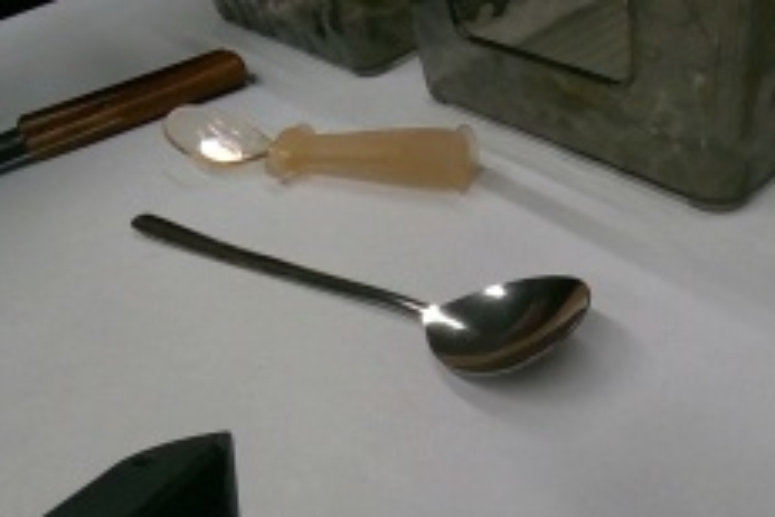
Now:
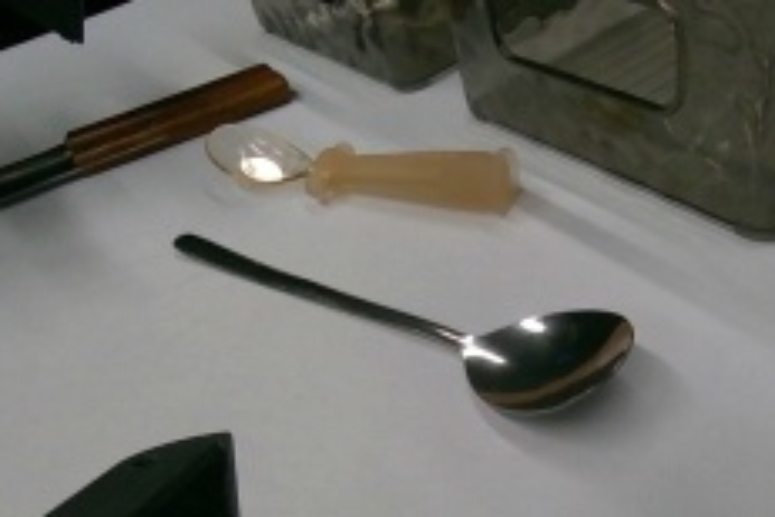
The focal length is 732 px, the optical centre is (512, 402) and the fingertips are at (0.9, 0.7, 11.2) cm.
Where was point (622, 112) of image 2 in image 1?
[579, 91]
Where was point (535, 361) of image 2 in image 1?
[494, 326]
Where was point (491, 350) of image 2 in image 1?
[452, 317]
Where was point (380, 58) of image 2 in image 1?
[341, 44]
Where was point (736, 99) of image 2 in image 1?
[688, 75]
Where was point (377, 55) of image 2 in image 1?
[337, 41]
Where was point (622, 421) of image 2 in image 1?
[581, 379]
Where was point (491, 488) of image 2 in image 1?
[452, 448]
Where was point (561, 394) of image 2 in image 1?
[520, 354]
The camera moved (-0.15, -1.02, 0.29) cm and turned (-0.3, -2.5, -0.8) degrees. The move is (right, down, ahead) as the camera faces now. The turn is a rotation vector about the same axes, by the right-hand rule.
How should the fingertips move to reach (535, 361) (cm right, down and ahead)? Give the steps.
In image 1: (494, 326)
Lens distortion: small
Corrected for the turn = (494, 326) rotated by (0.3, 2.5, 0.8) degrees = (527, 322)
Parallax in y = 322 - 361 = -39 px
Pixels from centre = 322 - 402 = -80 px
Depth = (focal length × move down - pixels from centre × move ahead) / parallax = (732 × (-1.02) - (-80) × 0.29) / (-39) = (-746.64 - (-23.2)) / (-39) = -723.44 / (-39) = 18.5 cm
Right of the camera = (x - centre x) × depth / focal length = (535 - 512) × 18.5 / 732 = 0.6 cm
Down from the camera = (y - centre y) × depth / focal length = (361 - 402) × 18.5 / 732 = -1.0 cm
From the fingertips = (right, down, depth) - fingertips = (0.6, -1.0, 18.5) - (0.9, 0.7, 11.2) = (-0.3, -1.7, 7.3) cm
Between the fingers? no
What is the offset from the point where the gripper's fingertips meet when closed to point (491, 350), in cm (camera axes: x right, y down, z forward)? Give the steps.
In image 1: (452, 317)
Lens distortion: small
Corrected for the turn = (452, 317) rotated by (0.3, 2.5, 0.8) degrees = (485, 313)
Parallax in y = 313 - 350 = -37 px
Pixels from centre = 313 - 402 = -89 px
Depth = (focal length × move down - pixels from centre × move ahead) / parallax = (732 × (-1.02) - (-89) × 0.29) / (-37) = (-746.64 - (-25.81)) / (-37) = -720.83 / (-37) = 19.5 cm
Right of the camera = (x - centre x) × depth / focal length = (491 - 512) × 19.5 / 732 = -0.6 cm
Down from the camera = (y - centre y) × depth / focal length = (350 - 402) × 19.5 / 732 = -1.4 cm
From the fingertips = (right, down, depth) - fingertips = (-0.6, -1.4, 19.5) - (0.9, 0.7, 11.2) = (-1.5, -2.1, 8.3) cm
Between the fingers? no
